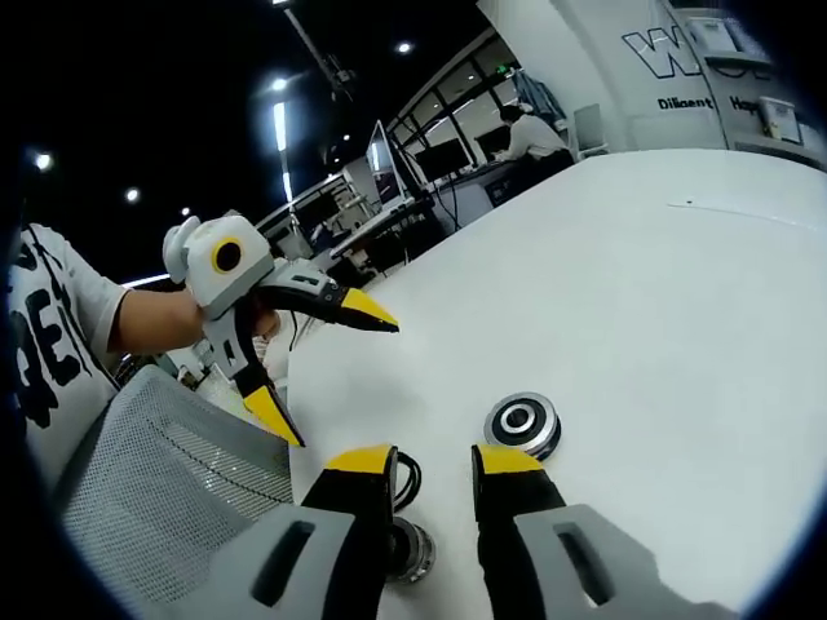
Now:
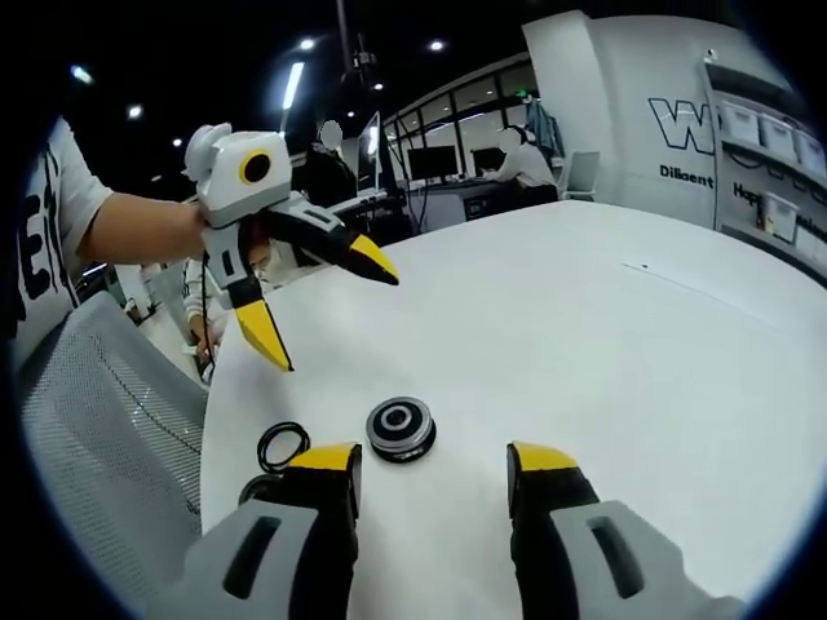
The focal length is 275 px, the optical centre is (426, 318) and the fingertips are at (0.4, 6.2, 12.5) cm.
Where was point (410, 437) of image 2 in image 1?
[536, 436]
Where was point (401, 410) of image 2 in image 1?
[521, 408]
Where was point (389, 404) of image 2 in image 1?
[505, 405]
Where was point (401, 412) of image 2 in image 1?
[522, 411]
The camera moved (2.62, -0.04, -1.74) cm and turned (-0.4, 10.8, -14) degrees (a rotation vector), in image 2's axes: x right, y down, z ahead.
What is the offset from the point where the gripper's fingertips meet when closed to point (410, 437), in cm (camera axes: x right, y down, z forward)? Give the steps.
In image 1: (536, 436)
Lens distortion: too large to triangulate
Estimated depth ~ 14.8 cm
Right of the camera ~ -0.9 cm
Down from the camera ~ 6.9 cm
From the fingertips = (right, down, depth) - fingertips = (-0.9, 6.9, 14.8) - (0.4, 6.2, 12.5) = (-1.3, 0.7, 2.3) cm
Between the fingers? no
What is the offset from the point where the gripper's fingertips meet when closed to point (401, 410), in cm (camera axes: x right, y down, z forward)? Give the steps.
In image 1: (521, 408)
Lens distortion: too large to triangulate
Estimated depth ~ 16.4 cm
Right of the camera ~ -1.6 cm
Down from the camera ~ 5.7 cm
From the fingertips = (right, down, depth) - fingertips = (-1.6, 5.7, 16.4) - (0.4, 6.2, 12.5) = (-2.0, -0.5, 3.9) cm
Between the fingers? no
